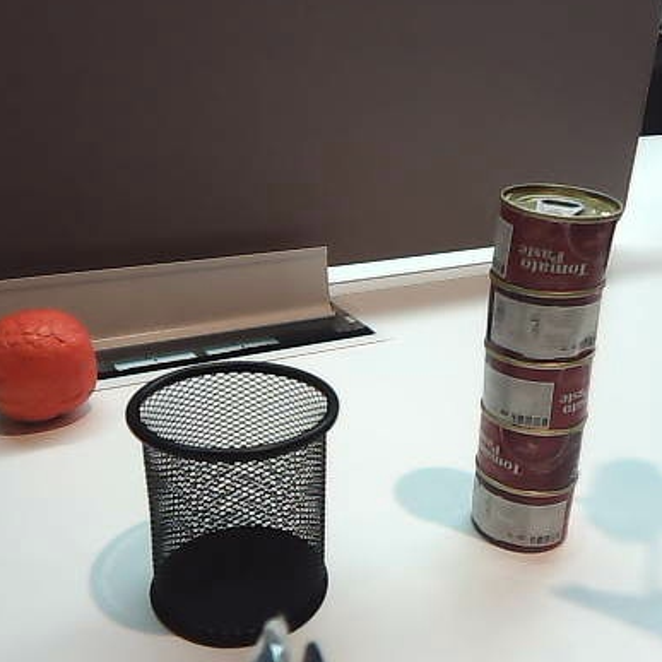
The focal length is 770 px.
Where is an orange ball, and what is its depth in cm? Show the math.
Pixel: (36, 365)
Opposite edges: (19, 312), (57, 422)
Apparent size = √((57 − 19)² + (422 − 312)²) = 116 px
Real size ≈ 7.5 cm
Distance from the camera = focal length × real size ÷ apparent size = 770 × 7.5 ÷ 116 = 49.8 cm
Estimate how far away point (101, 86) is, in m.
0.616
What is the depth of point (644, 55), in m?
0.866
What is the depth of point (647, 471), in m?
0.484
